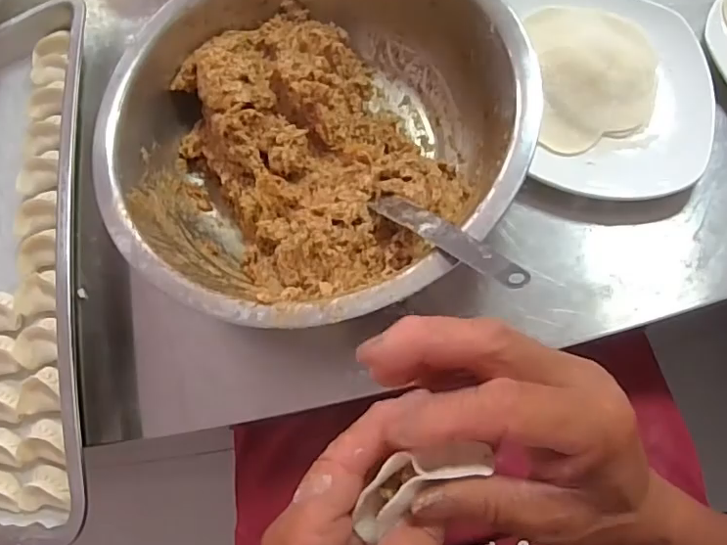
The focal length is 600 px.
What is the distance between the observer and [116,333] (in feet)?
1.46

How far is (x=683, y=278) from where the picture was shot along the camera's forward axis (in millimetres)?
364

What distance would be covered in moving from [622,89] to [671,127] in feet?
0.15

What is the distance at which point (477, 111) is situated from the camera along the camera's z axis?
1.284ft

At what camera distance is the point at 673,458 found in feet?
1.29

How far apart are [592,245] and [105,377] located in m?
0.37

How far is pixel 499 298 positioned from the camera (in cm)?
38.5

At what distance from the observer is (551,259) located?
1.251 feet

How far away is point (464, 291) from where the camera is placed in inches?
15.47

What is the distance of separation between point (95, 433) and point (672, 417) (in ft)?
1.48

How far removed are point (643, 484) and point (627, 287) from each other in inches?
7.91

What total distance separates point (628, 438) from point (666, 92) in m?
0.31

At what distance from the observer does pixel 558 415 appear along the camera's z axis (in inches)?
7.20

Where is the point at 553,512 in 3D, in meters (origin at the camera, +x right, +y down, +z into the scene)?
(0.068, 0.084, 0.192)

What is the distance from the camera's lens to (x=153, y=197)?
38.3 centimetres

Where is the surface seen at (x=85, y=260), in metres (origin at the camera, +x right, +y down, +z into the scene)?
(-0.218, -0.010, 0.438)

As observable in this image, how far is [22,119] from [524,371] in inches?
19.84

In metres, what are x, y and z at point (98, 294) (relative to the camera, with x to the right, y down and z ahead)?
(-0.207, 0.018, 0.438)
